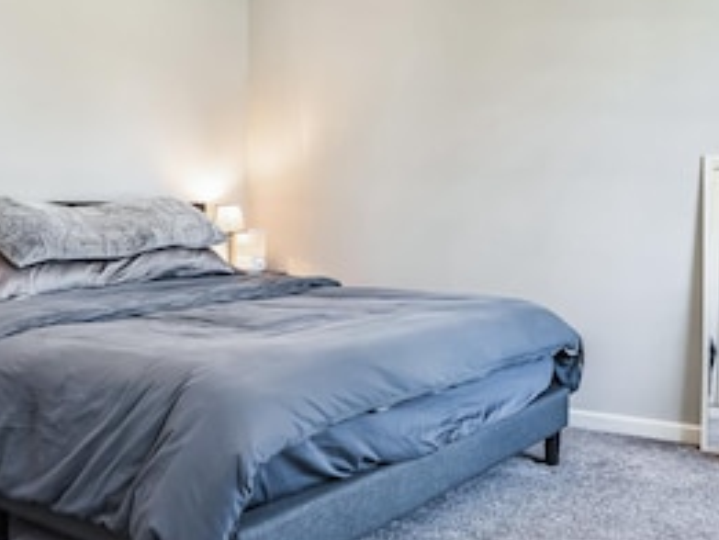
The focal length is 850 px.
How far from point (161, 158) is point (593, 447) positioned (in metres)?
2.93

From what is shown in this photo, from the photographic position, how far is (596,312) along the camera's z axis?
14.6 ft

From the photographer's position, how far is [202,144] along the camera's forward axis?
5.36 metres

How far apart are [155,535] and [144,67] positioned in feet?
11.5

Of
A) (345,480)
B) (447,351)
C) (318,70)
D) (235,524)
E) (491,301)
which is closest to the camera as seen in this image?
(235,524)

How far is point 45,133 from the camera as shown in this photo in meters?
4.40

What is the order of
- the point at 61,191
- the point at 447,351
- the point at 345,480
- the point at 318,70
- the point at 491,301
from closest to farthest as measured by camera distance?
1. the point at 345,480
2. the point at 447,351
3. the point at 491,301
4. the point at 61,191
5. the point at 318,70

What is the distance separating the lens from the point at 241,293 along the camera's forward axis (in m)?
3.85

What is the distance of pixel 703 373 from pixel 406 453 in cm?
208

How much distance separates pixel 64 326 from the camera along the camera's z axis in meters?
3.00

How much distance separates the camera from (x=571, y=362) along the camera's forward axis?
386 centimetres

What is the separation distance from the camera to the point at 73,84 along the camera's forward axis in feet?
14.9

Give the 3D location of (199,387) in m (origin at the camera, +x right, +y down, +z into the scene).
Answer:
(-0.42, 0.30, 2.20)

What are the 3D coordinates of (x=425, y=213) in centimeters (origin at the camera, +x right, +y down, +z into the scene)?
(38, -33, 499)

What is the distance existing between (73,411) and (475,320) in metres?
1.47

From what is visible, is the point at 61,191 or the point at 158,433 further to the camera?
the point at 61,191

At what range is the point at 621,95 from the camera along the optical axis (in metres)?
4.34

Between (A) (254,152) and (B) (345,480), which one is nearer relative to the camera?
(B) (345,480)

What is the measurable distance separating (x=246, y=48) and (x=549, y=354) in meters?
3.18

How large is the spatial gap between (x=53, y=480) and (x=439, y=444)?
1.22 metres

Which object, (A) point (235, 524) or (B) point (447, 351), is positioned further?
(B) point (447, 351)

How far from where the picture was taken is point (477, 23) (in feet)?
15.5

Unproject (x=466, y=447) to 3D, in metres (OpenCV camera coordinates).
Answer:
(0.37, 0.62, 3.04)
